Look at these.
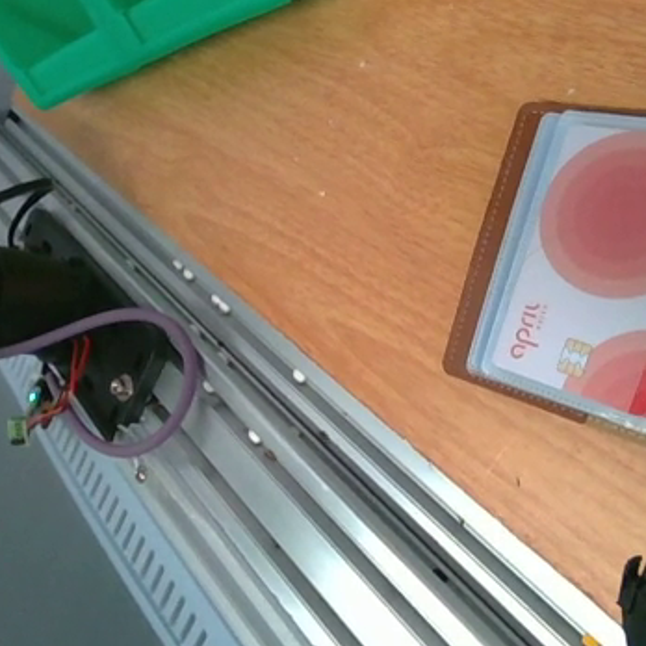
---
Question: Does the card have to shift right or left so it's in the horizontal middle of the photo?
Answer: left

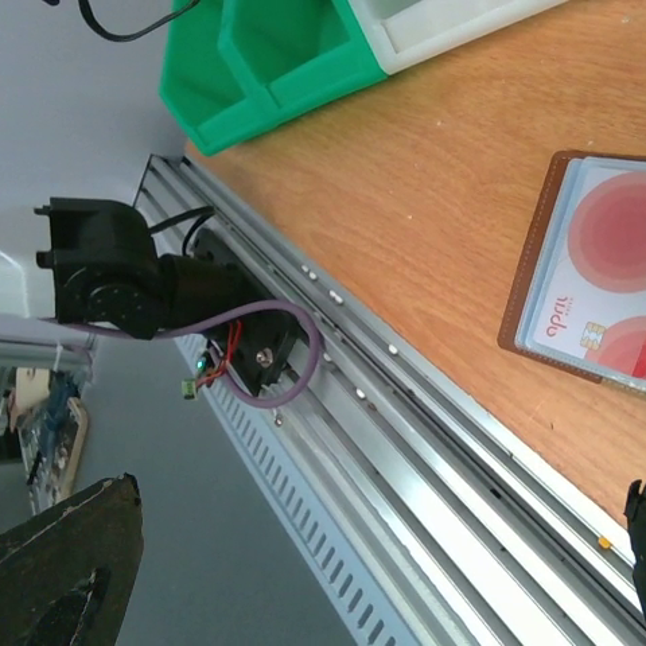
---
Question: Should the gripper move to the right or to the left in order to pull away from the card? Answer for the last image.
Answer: left

